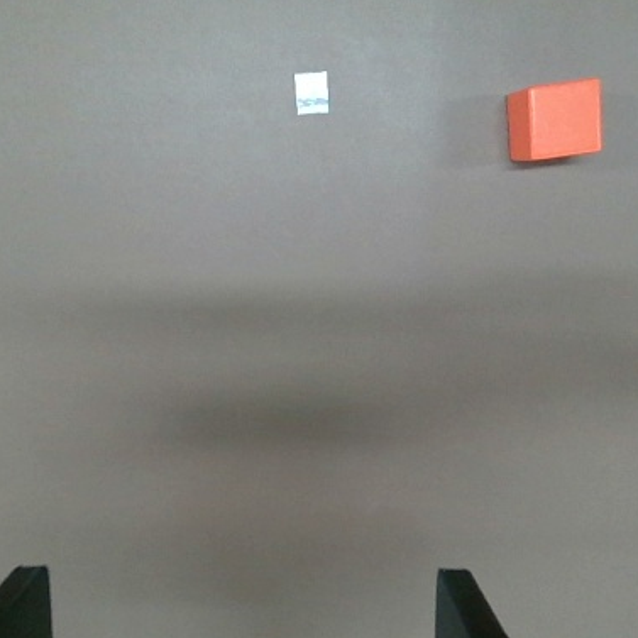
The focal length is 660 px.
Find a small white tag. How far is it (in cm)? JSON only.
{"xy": [312, 87], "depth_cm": 48.5}
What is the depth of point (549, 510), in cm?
57.2
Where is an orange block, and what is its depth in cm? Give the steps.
Pixel: (554, 117)
Edges: (551, 85), (560, 157)
Apparent size = sqrt((560 - 551)**2 + (157 - 85)**2) = 73 px
Real size ~ 4.9 cm
Depth = focal length * real size / apparent size = 660 * 4.9 / 73 = 44.3 cm
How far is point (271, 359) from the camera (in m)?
0.540
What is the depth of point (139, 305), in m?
0.529
